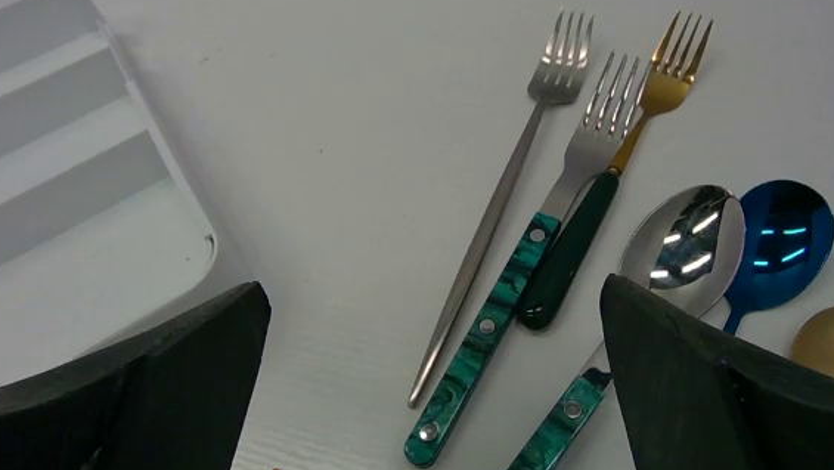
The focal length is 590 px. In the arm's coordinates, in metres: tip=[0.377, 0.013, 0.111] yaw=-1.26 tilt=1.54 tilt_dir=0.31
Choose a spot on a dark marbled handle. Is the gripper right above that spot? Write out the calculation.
Dark marbled handle: pixel (425, 442)
Going straight down, the gripper lands at: (461, 410)
Gap right in the image ≈ -0.014 m
Gap up in the image ≈ -0.010 m
Image right, in the arm's axes = (cos(yaw), sin(yaw)) = (cos(-1.26), sin(-1.26)) = (0.306, -0.952)
Image up, in the arm's axes = (-sin(yaw), cos(yaw)) = (0.952, 0.306)
Move = gap right * image right + gap up * image up = -0.014 * (0.306, -0.952) + (-0.010) * (0.952, 0.306) = (-0.014, 0.010) m
New position = tip + move = (0.377, 0.013) + (-0.014, 0.010) = (0.363, 0.023) m
Length of the move = sqrt((-0.014)^2 + 0.010^2) = 0.017 m
Lined up (within 0.02 m)? 0.017 < 0.02, so yes
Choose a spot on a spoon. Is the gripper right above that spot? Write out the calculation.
Spoon: pixel (684, 251)
Going straight down, the gripper lands at: (461, 410)
Gap right in the image ≈ 0.088 m
Gap up in the image ≈ 0.052 m
Image right, in the arm's axes = (cos(yaw), sin(yaw)) = (cos(-1.26), sin(-1.26)) = (0.306, -0.952)
Image up, in the arm's axes = (-sin(yaw), cos(yaw)) = (0.952, 0.306)
Move = gap right * image right + gap up * image up = 0.088 * (0.306, -0.952) + 0.052 * (0.952, 0.306) = (0.076, -0.068) m
New position = tip + move = (0.377, 0.013) + (0.076, -0.068) = (0.453, -0.055) m
Length of the move = sqrt(0.076^2 + (-0.068)^2) = 0.102 m
Lined up (within 0.02 m)? 0.102 >= 0.02, so no
